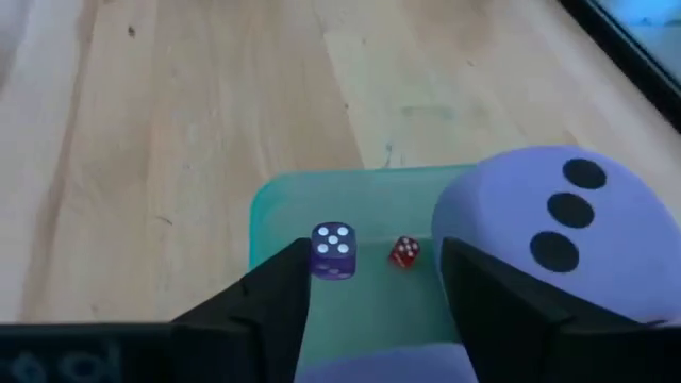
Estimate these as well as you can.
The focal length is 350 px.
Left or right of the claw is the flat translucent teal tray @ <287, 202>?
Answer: Confirmed: left.
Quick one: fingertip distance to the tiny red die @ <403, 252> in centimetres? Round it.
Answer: About 10 centimetres from the tiny red die @ <403, 252>.
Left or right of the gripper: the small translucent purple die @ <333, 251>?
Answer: My answer: left.
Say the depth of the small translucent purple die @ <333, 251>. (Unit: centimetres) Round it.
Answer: Roughly 10 centimetres.
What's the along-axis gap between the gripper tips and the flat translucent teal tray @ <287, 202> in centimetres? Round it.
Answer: 10 centimetres more.
